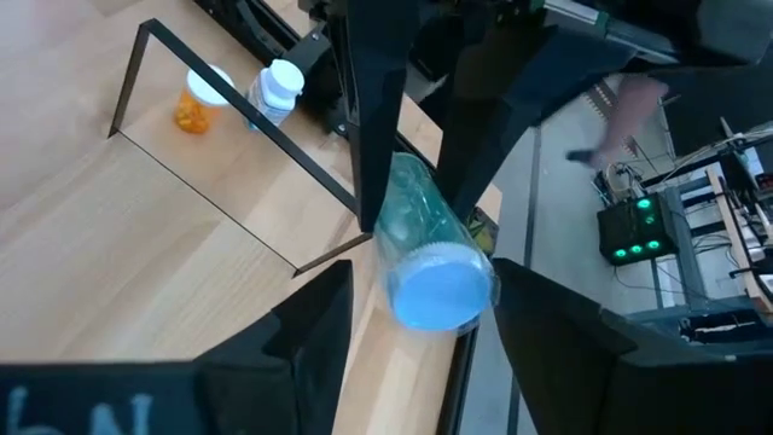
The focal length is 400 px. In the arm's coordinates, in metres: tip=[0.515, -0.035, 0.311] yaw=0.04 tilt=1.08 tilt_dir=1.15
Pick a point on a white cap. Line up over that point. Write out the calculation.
White cap: pixel (441, 288)
Going straight down, the gripper lands at: (424, 281)
Offset right in the picture ≈ 0.000 m
Offset up in the picture ≈ -0.004 m
Picture right, in the arm's axes = (cos(yaw), sin(yaw)) = (cos(0.04), sin(0.04)) = (0.999, 0.040)
Picture up, in the arm's axes = (-sin(yaw), cos(yaw)) = (-0.040, 0.999)
Move = offset right * picture right + offset up * picture up = 0.000 * (0.999, 0.040) + (-0.004) * (-0.040, 0.999) = (0.000, -0.004) m
Goal = tip + move = (0.515, -0.035) + (0.000, -0.004) = (0.515, -0.039) m
Distance to move = sqrt(0.000^2 + (-0.004)^2) = 0.004 m
Already lined up (within 0.02 m)? 0.004 < 0.02, so yes
